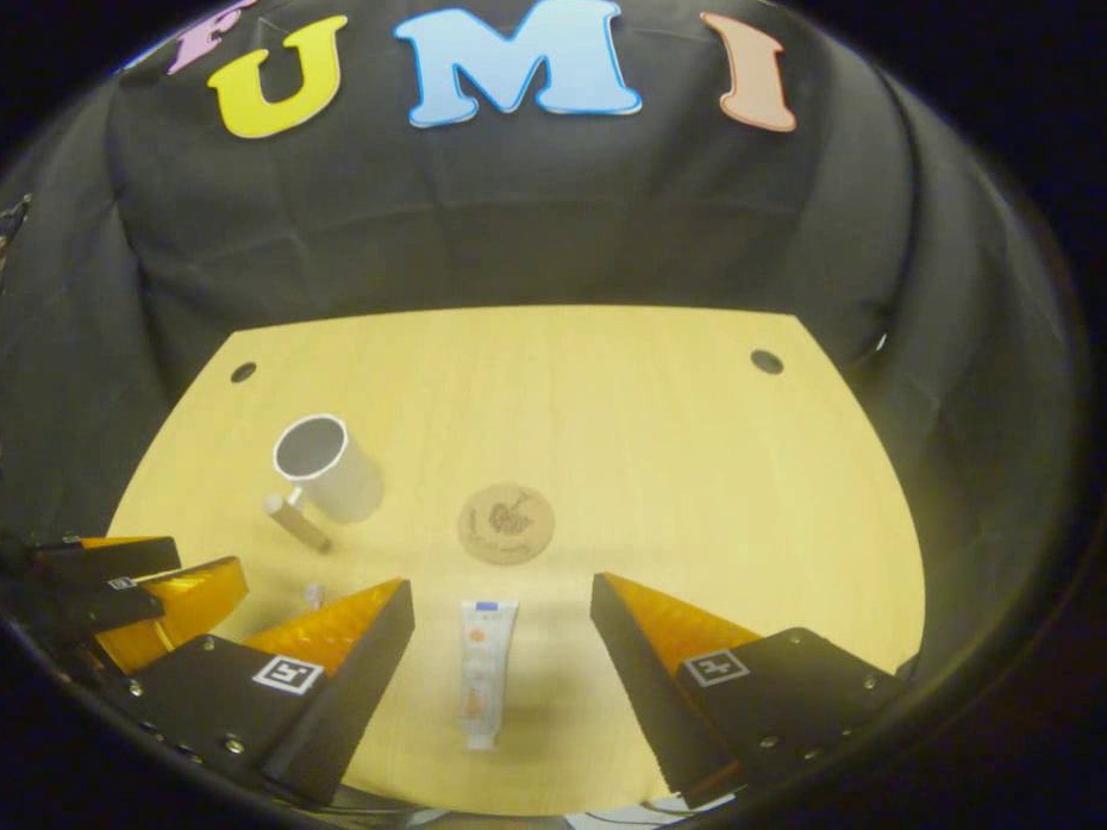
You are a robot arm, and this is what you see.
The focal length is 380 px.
Q: Express, in the camera's frame, the shift needed to bring the white toothpaste tube at <486, 613> to the location of the round coaster at <507, 512>: left/right, up/down, forward/back.
A: 2 cm right, 9 cm up, 7 cm forward
Q: Is the round coaster at <507, 512> too wide for the fingers, given they open to 3.9 cm? Yes or no?
A: Yes
